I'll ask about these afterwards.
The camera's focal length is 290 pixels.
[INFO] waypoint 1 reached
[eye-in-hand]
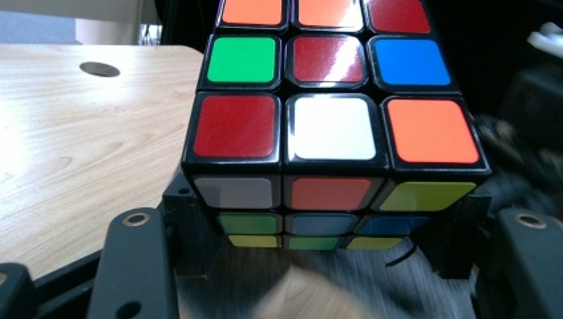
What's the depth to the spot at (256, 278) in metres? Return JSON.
{"result_m": 0.226}
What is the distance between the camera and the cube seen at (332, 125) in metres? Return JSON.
{"result_m": 0.059}
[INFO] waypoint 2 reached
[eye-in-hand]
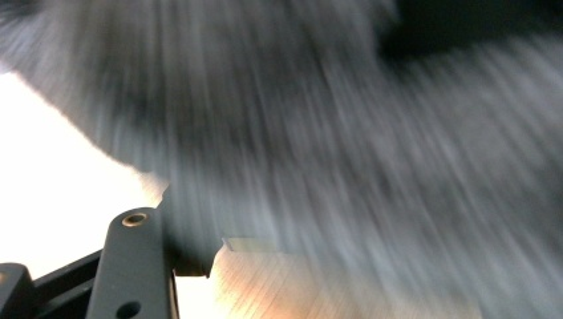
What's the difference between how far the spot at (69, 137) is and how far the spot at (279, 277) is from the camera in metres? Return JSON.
{"result_m": 0.108}
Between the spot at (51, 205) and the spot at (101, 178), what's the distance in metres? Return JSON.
{"result_m": 0.039}
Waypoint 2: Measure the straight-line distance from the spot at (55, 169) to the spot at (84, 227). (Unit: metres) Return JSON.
{"result_m": 0.081}
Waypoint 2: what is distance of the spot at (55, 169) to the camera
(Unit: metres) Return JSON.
{"result_m": 0.247}
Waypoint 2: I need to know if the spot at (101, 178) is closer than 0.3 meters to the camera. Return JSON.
{"result": true}
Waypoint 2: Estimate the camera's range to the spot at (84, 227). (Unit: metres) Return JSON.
{"result_m": 0.203}
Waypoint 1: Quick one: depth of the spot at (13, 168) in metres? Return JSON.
{"result_m": 0.227}
